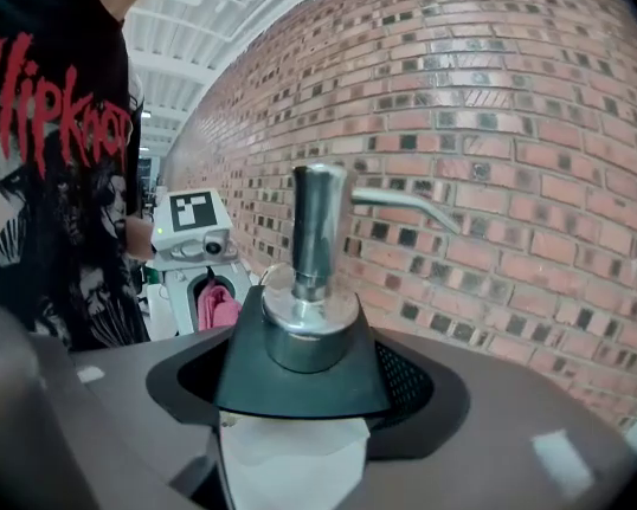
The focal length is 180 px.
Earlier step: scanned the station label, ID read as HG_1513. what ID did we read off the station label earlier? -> The station label ID was HG_1513.
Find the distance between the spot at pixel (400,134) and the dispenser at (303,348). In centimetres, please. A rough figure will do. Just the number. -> 53
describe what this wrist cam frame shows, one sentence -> A close-up wrist view of a silver pump top with a curved spout at the gripper, with a brick wall behind it and, to the left, a person in a black printed T-shirt next to a white device with a black-and-white square marker.
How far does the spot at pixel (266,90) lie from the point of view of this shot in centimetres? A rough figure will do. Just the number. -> 70
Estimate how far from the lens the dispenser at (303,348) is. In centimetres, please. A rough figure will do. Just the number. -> 7
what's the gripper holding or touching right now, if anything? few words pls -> a shiny metal pump dispenser top
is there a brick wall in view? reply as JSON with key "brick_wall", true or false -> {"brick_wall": true}
